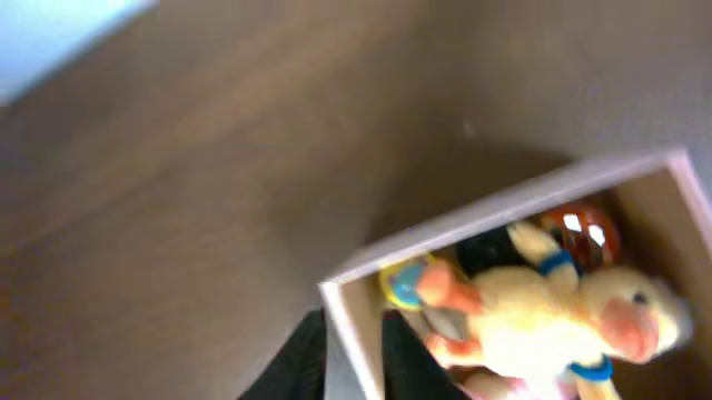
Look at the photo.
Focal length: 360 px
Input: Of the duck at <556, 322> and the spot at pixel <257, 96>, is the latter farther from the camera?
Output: Yes
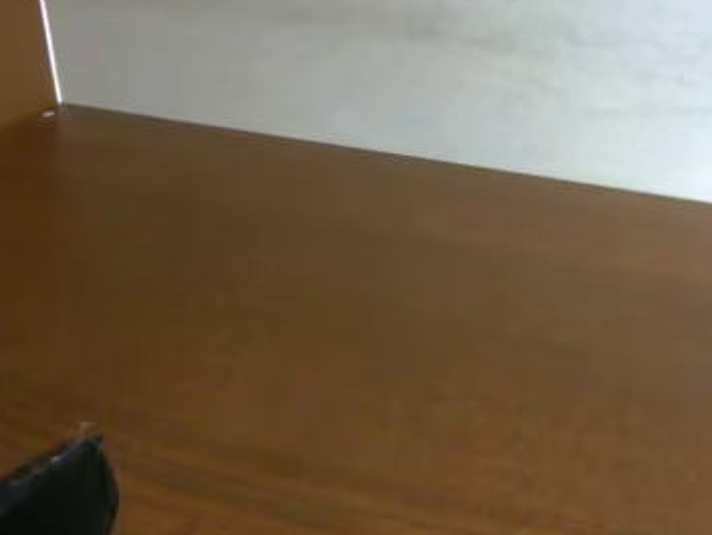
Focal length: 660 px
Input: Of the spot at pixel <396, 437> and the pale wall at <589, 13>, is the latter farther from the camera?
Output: Yes
